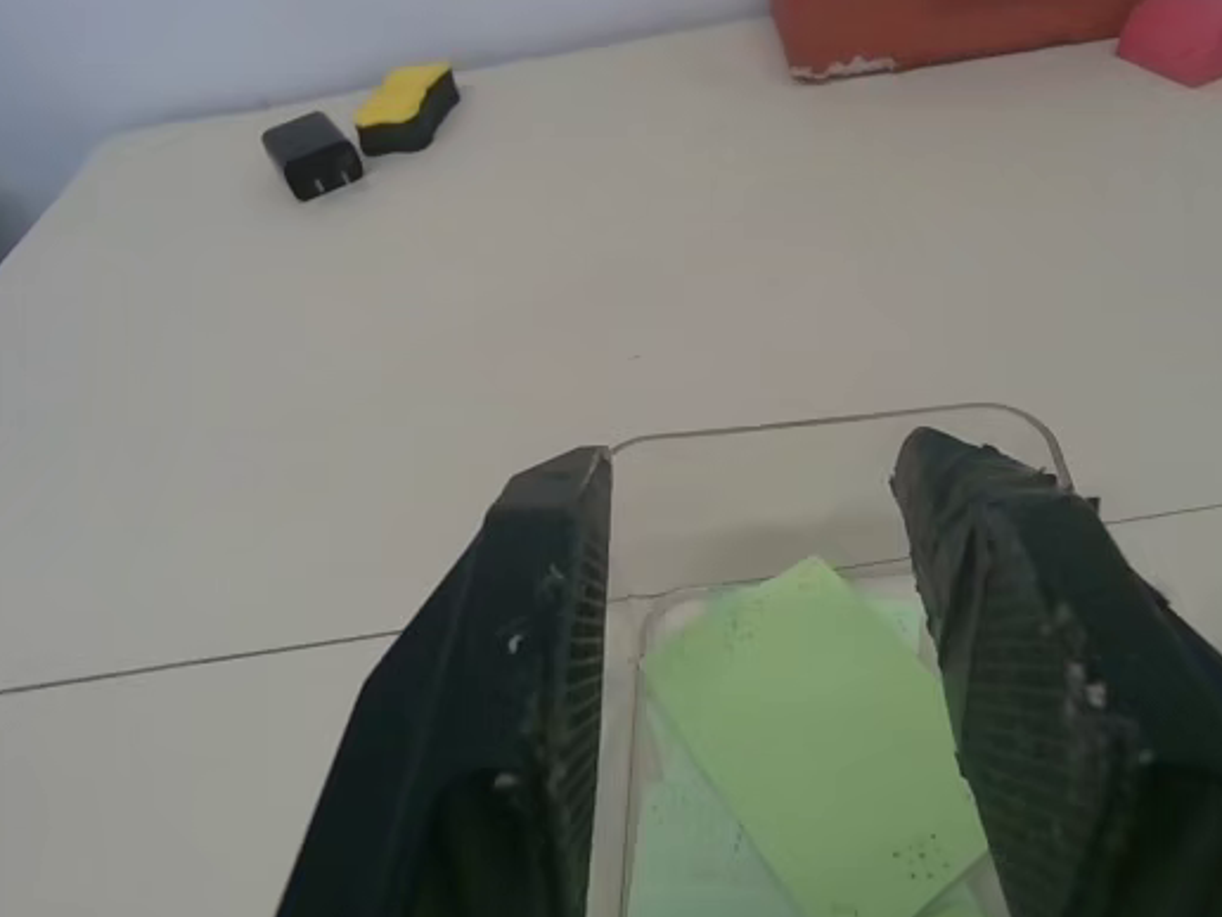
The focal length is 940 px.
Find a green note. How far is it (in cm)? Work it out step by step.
Position in the image: (796, 697)
Endpoints: (730, 597), (936, 895)
Apparent span = sqrt((936 - 730)^2 + (895 - 597)^2) = 362 px
Actual span ≈ 7.9 cm
Distance = focal length * actual span / apparent span = 940 * 7.9 / 362 = 20.5 cm
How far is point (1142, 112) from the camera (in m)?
0.41
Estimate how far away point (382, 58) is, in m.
0.58
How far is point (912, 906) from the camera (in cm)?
17.2
